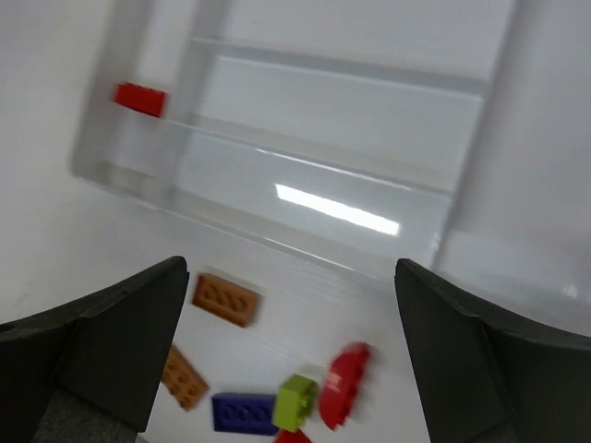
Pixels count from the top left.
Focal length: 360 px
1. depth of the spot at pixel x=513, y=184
10.3 inches
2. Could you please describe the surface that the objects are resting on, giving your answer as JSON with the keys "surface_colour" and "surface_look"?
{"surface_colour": "pale grey or white", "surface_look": "smooth and plain"}
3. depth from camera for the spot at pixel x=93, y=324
3.3 inches
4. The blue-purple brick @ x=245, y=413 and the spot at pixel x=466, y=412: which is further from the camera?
The blue-purple brick @ x=245, y=413
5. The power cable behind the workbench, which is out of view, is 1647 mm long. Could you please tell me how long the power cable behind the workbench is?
1647 mm
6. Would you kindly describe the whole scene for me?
A clear plastic tray with several compartments sits on a pale surface, with a small block in one of its sections. Several small, colourful toy-like bricks and pieces lie loose beside it. Two dark gripper fingers reach in from the lower corners of the view.
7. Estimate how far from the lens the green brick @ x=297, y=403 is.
11.2 inches
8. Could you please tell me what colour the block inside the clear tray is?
Red
